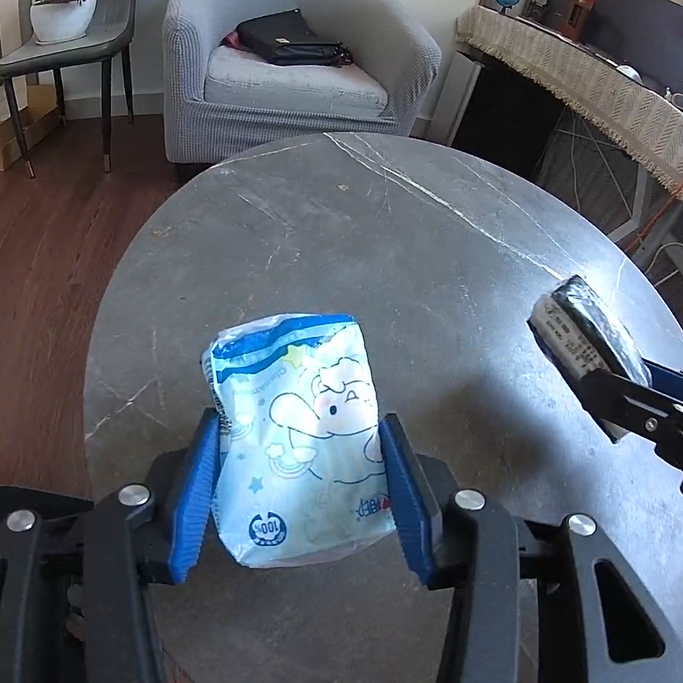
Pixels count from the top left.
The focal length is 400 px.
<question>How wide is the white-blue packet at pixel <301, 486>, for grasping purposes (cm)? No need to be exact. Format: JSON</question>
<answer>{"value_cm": 4}</answer>
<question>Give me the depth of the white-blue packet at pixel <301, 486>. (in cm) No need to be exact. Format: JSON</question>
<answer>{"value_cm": 10}</answer>
